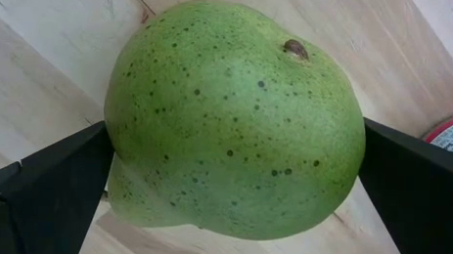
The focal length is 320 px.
Where's the speckled green pear relative to you, gripper frame, all three ways? (in centimetres) A rough figure will do.
Answer: 0 centimeters to the left, 2 centimeters up and 3 centimeters back
